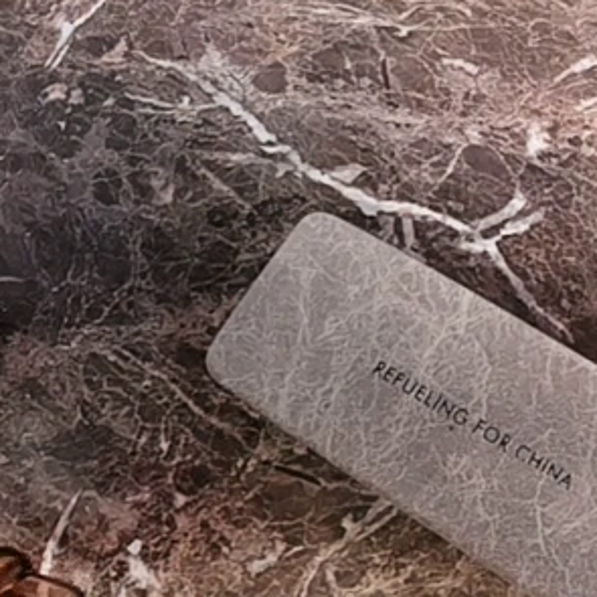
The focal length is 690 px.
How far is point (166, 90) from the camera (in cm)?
30.2
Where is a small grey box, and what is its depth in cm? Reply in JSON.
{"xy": [541, 464], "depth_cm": 18.0}
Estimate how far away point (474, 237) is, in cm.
24.3
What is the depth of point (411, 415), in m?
0.194
